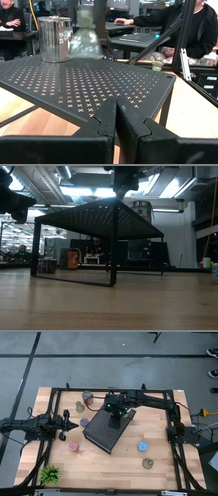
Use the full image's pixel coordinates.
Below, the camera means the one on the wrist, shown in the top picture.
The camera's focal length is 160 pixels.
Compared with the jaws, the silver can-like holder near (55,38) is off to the left.
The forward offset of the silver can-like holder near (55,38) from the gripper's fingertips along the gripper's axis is 0.252 meters.
